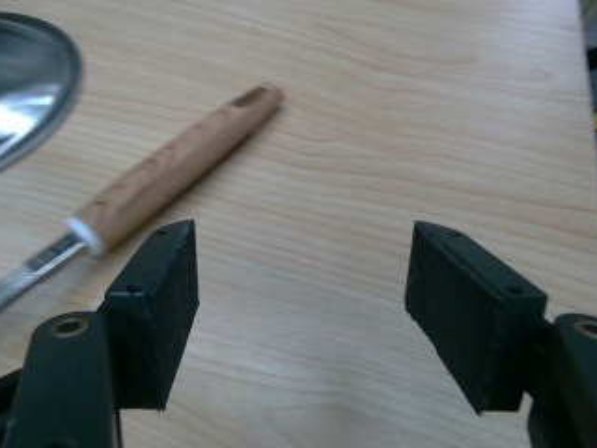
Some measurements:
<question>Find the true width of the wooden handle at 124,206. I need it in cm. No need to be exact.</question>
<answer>2 cm.</answer>
